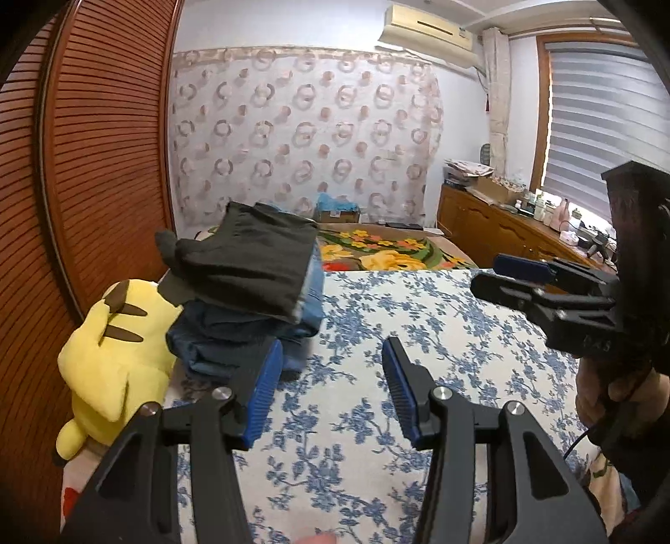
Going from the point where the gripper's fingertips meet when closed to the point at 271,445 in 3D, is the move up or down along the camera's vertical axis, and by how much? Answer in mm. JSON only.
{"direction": "down", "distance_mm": 120}

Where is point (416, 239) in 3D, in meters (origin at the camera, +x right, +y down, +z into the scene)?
(0.480, -0.222, 1.432)

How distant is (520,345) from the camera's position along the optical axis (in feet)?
1.07

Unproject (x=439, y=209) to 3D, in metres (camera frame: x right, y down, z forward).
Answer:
(1.016, -0.656, 2.248)

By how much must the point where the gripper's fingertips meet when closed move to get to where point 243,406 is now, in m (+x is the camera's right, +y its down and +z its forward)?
(-0.028, 0.005, -0.062)

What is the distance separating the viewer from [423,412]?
6.9 cm

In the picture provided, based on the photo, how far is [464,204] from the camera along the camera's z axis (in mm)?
1876

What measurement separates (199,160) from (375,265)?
1646 millimetres

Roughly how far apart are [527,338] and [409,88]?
214.1 cm

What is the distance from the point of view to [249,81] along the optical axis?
4.798 feet

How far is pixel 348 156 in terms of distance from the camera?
191.7 centimetres

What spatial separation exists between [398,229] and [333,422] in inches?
57.30

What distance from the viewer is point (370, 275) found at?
1.578 ft

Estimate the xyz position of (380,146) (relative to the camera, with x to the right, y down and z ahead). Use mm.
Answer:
(389, -1081, 1888)

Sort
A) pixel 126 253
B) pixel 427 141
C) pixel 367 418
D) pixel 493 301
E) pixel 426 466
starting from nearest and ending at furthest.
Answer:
pixel 493 301
pixel 426 466
pixel 367 418
pixel 126 253
pixel 427 141

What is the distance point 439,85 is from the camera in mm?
1642

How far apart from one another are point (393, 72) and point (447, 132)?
0.72 metres

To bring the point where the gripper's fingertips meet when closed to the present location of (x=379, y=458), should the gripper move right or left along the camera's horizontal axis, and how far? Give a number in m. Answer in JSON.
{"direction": "right", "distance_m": 0.043}

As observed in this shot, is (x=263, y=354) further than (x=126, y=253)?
No

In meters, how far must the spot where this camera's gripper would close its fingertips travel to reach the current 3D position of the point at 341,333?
0.21

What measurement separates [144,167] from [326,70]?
5.129ft

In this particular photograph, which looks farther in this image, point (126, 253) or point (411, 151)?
point (411, 151)

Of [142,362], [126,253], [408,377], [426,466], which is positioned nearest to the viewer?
[408,377]

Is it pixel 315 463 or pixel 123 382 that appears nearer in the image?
pixel 315 463

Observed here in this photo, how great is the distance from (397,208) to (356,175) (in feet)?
1.53

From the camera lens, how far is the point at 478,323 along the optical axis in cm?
37.3

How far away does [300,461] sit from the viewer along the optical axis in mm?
186
